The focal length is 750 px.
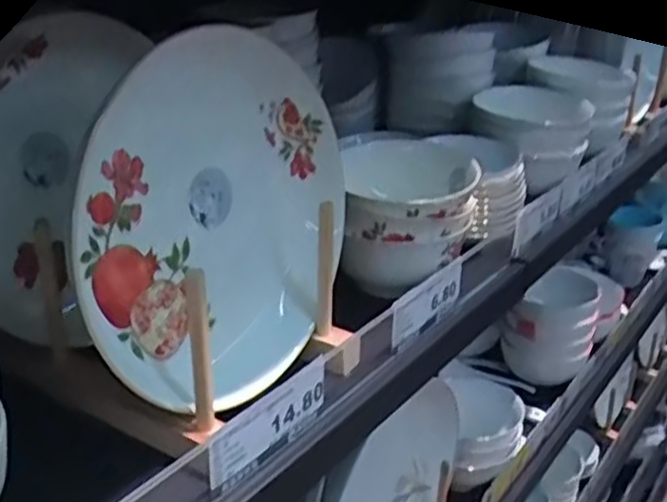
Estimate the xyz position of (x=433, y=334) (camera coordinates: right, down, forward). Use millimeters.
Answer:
(68, 56, 504)

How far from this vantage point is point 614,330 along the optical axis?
1049mm

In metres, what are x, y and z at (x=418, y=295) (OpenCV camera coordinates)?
(0.056, 0.029, 0.496)

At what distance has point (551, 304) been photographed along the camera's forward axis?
0.875m

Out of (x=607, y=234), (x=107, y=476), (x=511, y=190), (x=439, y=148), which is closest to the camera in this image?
(x=107, y=476)

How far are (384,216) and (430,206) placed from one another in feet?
0.103

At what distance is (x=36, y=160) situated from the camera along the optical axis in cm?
45.7

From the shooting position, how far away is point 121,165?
0.377 meters

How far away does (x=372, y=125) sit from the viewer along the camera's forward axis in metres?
0.798

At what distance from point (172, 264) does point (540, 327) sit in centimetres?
57.5

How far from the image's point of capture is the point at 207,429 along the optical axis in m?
0.385

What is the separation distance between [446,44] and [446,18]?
0.203 metres

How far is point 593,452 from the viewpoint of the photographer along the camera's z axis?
115.7 cm

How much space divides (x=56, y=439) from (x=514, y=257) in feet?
1.239

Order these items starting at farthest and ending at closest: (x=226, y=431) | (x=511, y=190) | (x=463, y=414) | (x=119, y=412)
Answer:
(x=463, y=414) > (x=511, y=190) > (x=119, y=412) > (x=226, y=431)

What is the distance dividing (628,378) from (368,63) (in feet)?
2.757

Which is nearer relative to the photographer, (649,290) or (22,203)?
(22,203)

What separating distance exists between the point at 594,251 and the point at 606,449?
0.319 meters

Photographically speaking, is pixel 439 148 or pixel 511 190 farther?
pixel 511 190

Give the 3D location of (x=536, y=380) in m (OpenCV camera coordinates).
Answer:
(0.251, 0.160, 0.927)

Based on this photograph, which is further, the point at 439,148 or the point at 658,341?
the point at 658,341

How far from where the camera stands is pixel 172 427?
1.287 feet

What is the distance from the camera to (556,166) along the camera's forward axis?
65.1 centimetres
